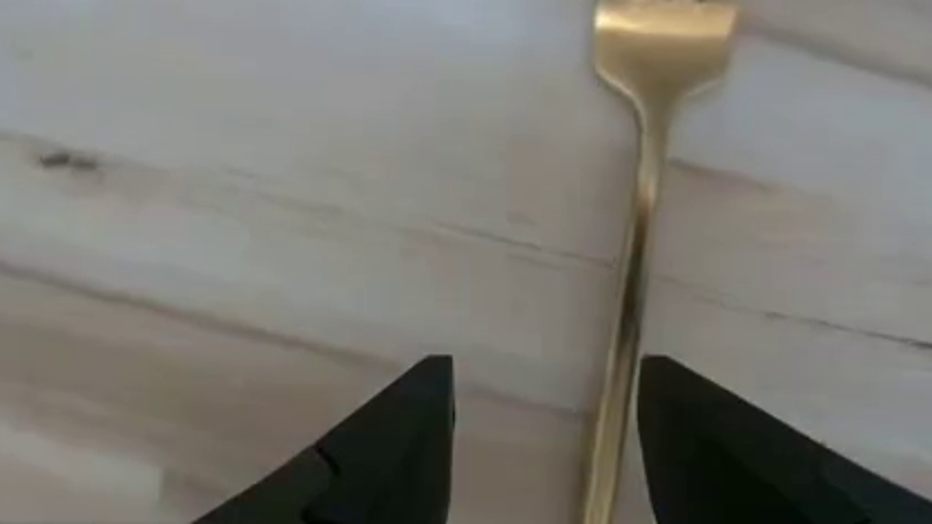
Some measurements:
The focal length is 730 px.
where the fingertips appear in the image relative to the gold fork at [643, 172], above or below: Below
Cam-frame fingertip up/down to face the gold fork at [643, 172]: Up
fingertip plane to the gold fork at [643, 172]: 3.6 centimeters
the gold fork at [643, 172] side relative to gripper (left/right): Right
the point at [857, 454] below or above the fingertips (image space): Below
